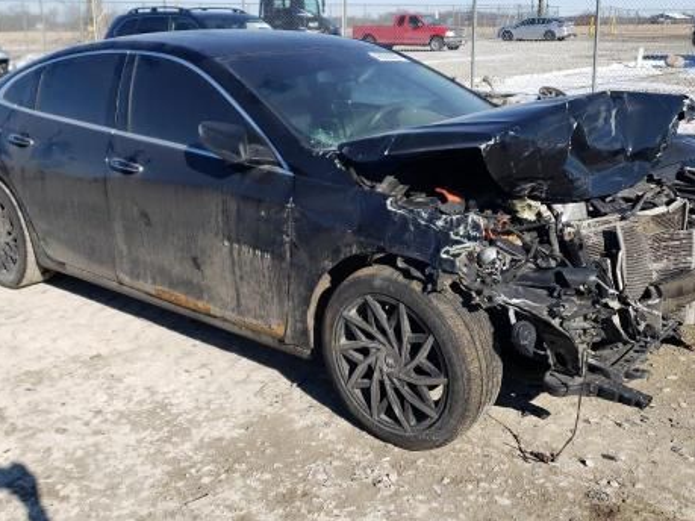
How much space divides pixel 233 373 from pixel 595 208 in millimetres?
1979

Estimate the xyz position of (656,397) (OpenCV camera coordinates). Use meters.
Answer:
(1.47, 0.65, 3.75)

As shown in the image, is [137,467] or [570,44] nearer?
[137,467]

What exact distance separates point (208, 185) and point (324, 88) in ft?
2.57

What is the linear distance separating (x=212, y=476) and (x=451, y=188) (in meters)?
1.55

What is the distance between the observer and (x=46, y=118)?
185 inches

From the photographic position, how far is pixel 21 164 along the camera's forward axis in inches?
189

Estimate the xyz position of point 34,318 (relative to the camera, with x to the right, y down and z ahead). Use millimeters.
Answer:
(-1938, 359, 4896)

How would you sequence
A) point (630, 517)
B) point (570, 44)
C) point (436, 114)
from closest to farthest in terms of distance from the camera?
point (630, 517), point (436, 114), point (570, 44)

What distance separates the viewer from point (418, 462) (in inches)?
129

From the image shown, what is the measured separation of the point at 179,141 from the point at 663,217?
2369mm

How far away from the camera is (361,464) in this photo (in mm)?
3283

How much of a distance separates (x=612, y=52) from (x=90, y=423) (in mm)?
26964

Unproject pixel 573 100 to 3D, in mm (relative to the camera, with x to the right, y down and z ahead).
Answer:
(975, -691, 3364)

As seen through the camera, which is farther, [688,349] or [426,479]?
[688,349]

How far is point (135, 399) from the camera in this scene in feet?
12.7

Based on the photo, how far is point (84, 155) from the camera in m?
4.36

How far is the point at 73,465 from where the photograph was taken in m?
3.33

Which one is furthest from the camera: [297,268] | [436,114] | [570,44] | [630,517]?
[570,44]

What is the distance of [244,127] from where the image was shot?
3.64 meters

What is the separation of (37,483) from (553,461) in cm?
210

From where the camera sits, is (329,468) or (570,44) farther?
(570,44)

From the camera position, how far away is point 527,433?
11.4ft
